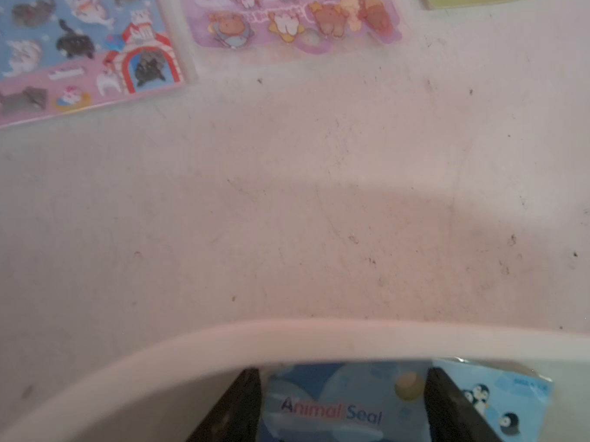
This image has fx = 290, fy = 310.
How far back from the lens is pixel <520, 51>? A rough figure will do.
148 mm
Using depth, how far is pixel <472, 382> from pixel <220, 390>? A rough figure will do.
86 mm
Give me the difference in range between pixel <230, 8> and pixel <220, 390>, the first being farther. A rough figure will do.
25 mm
what is distance of pixel <472, 382> to the camera
A rough figure will do.
93 mm
Which one is less deep in the scene, pixel <2, 115> or pixel <444, 126>?
pixel <2, 115>
